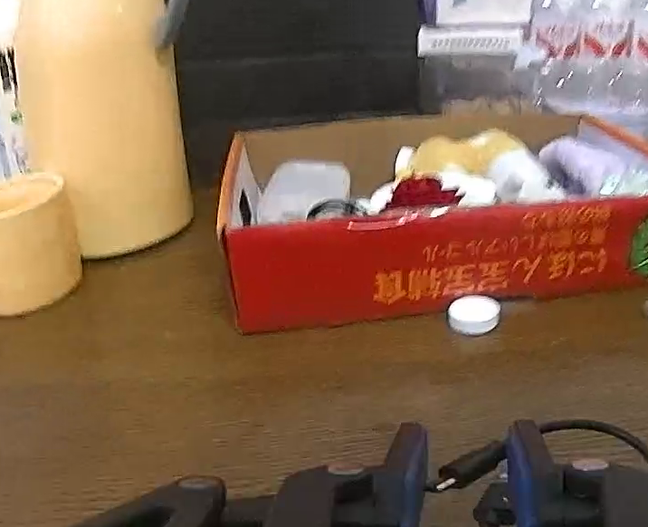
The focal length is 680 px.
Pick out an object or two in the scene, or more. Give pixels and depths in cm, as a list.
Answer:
- yellow jug (99, 102): 49.0 cm
- red cardboard box (474, 270): 40.4 cm
- white cap (474, 315): 39.3 cm

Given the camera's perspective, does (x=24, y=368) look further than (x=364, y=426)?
Yes

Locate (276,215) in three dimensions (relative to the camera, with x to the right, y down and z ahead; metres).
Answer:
(-0.036, -0.035, 0.506)

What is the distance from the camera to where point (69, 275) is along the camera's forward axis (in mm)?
488

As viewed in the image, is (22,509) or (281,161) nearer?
(22,509)

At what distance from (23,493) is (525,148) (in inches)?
18.36

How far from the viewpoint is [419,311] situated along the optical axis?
1.359 feet

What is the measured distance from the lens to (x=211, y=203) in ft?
2.058

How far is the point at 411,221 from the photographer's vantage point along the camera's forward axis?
1.266 ft

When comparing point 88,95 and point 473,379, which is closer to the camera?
point 473,379

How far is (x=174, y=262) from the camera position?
1.712 feet

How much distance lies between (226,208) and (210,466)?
0.170 m

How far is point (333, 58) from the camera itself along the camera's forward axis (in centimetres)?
63.6

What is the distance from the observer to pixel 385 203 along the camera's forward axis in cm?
53.9

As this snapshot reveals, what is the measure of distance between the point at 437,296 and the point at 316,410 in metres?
0.115

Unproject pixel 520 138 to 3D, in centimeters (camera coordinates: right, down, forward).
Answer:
(17.8, -11.6, 59.6)

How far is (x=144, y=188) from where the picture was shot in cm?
53.1

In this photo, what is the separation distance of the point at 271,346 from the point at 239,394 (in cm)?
4.7
